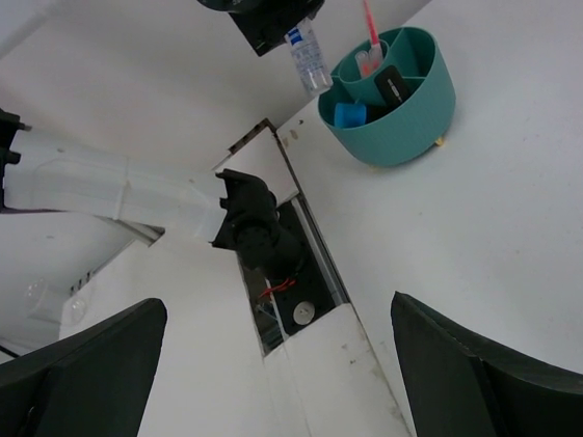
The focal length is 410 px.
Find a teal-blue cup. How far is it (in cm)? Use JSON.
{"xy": [390, 140], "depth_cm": 45.4}
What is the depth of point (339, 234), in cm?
51.9
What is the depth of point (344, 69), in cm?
47.3
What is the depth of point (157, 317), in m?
0.141
